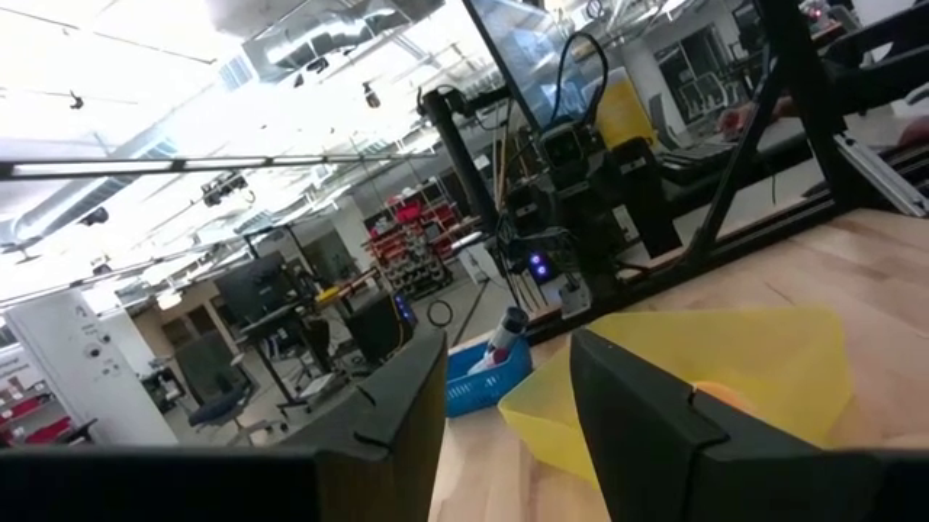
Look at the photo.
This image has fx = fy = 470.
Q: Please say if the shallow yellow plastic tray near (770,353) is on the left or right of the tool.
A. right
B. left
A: A. right
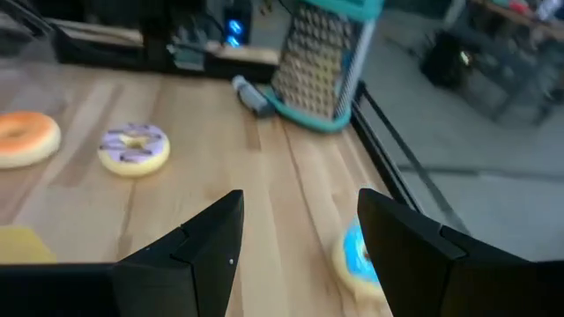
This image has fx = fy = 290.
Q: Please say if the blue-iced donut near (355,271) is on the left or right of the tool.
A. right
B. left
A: A. right
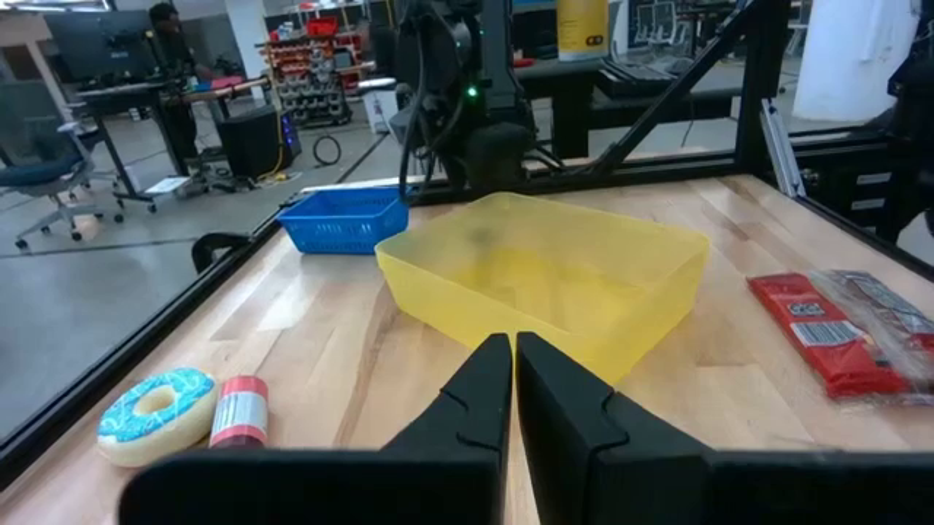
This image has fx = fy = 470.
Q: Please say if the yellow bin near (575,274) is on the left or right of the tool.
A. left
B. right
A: B. right
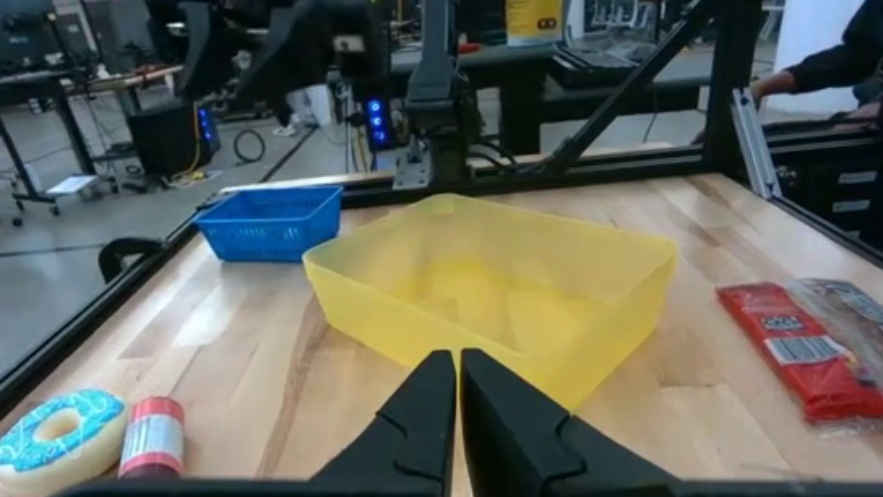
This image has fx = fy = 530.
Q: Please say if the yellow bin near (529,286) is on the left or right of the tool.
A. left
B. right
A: B. right
